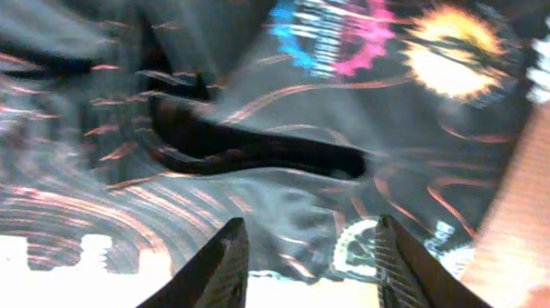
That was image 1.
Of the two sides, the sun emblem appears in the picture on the right.
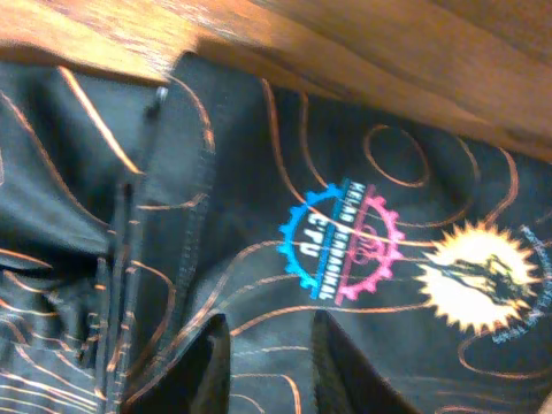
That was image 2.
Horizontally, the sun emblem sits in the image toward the right.
